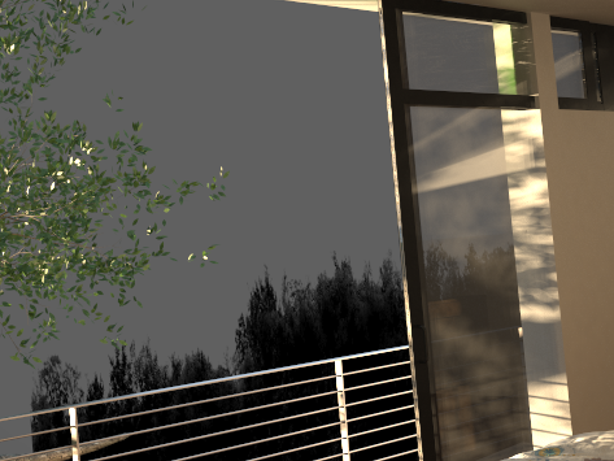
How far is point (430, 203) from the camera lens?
520 centimetres

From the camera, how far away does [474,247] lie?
5.39m

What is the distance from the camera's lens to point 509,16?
5.71 meters

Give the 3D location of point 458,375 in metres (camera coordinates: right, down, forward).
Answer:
(0.69, 0.66, 5.24)

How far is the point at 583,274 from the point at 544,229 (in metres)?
0.36

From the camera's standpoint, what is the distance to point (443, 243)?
17.2 ft

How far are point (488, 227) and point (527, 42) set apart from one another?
1034 mm

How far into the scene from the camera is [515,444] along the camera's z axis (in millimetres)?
5493

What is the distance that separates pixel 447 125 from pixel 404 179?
421 mm

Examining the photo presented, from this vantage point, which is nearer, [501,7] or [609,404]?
[501,7]

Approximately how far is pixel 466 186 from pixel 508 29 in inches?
35.4

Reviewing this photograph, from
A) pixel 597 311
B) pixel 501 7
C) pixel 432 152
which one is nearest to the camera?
pixel 432 152

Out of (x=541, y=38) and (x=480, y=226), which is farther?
(x=541, y=38)

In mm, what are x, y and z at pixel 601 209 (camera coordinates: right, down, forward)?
(1562, -112, 6095)

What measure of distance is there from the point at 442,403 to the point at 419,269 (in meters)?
0.60

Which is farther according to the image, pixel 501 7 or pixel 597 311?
pixel 597 311

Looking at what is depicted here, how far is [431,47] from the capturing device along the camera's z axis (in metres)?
5.28

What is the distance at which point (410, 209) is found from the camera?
16.7 ft

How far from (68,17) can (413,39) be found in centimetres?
453

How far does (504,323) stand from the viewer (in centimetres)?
550

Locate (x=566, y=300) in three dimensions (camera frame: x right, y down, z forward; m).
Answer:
(1.31, 0.35, 5.81)

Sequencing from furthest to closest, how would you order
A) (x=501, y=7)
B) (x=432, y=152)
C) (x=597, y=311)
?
(x=597, y=311) → (x=501, y=7) → (x=432, y=152)

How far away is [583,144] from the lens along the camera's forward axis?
6026mm
